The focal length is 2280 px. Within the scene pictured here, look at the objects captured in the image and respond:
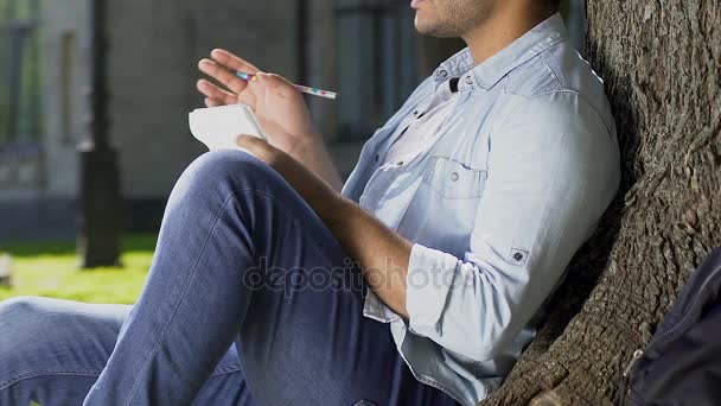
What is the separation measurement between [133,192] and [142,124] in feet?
3.29

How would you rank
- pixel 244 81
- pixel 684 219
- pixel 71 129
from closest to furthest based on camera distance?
1. pixel 684 219
2. pixel 244 81
3. pixel 71 129

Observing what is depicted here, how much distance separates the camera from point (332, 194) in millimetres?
4918

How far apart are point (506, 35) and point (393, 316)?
2.77ft

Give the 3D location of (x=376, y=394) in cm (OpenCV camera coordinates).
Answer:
(3, 40, 478)

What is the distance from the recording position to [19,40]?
36.4 meters

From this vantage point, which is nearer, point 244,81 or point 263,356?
point 263,356

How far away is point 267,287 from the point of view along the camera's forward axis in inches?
184

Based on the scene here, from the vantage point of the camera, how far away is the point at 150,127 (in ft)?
97.8

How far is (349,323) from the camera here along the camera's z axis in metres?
4.79

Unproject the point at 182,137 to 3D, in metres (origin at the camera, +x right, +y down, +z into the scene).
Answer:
(-2.33, -0.86, 29.77)

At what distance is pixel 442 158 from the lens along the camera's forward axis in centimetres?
512

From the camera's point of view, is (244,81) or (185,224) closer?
(185,224)

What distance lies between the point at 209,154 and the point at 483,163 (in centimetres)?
63

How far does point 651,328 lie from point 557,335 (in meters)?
0.39

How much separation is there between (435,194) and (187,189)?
0.70 metres

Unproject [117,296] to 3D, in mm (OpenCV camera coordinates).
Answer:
(-1581, 607, 14852)

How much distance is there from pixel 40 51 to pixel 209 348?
31.1 metres

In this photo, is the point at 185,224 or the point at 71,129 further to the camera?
the point at 71,129

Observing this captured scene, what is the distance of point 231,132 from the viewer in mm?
5012

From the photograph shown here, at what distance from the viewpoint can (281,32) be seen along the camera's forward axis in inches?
1112

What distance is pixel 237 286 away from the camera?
15.0 feet

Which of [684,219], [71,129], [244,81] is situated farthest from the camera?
[71,129]
